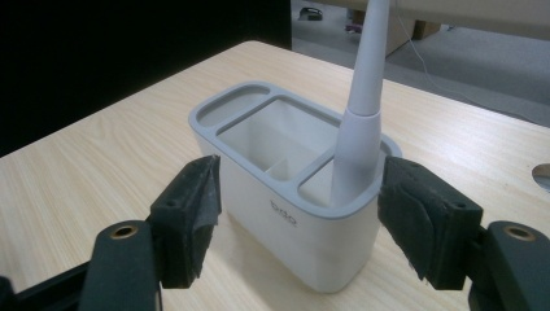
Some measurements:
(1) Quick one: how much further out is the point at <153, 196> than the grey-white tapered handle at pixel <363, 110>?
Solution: Approximately 7.0 inches.
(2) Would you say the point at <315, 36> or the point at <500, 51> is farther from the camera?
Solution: The point at <315, 36>.
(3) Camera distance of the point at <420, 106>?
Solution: Approximately 14.8 inches.
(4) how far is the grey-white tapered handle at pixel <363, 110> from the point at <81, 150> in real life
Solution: Approximately 15.4 inches.
